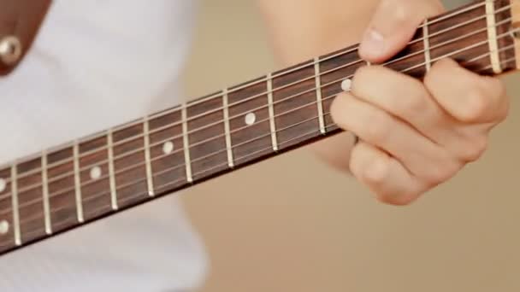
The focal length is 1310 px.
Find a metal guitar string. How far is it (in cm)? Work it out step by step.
Pixel: (222, 164)
Endpoints: (0, 245), (513, 57)
Span in the image = √((513 − 0)² + (245 − 57)²) = 546 px
Actual span ≈ 33.0 cm
Depth = focal length × actual span / span in the image = 1310 × 33.0 / 546 = 79.2 cm
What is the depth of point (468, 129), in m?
0.757
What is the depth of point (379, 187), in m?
0.775
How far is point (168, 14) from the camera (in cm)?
96.2
